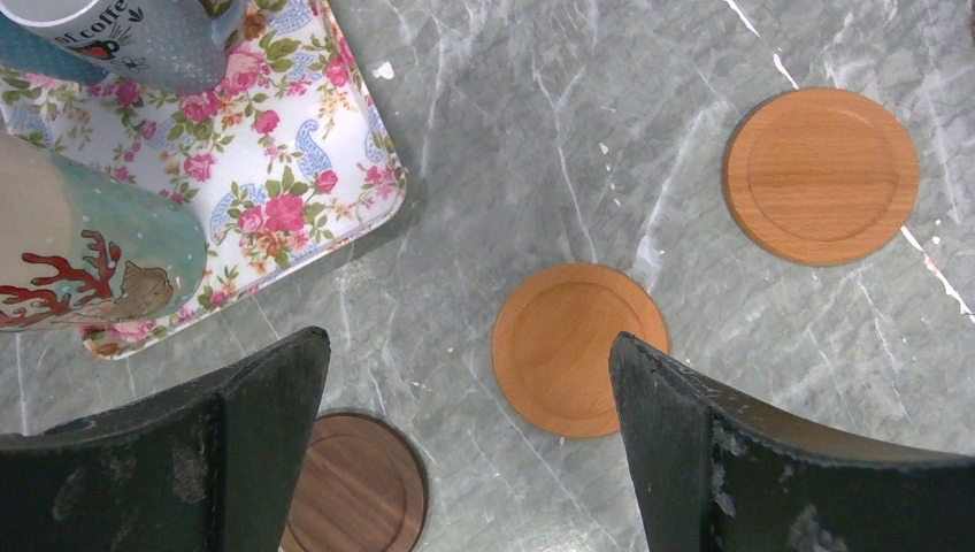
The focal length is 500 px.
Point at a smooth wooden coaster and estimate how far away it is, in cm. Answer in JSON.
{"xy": [821, 161], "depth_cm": 24.7}
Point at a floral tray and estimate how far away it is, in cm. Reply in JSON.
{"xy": [269, 152], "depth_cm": 29.3}
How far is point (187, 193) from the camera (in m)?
0.298
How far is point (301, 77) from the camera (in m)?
0.295
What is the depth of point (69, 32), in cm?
21.8
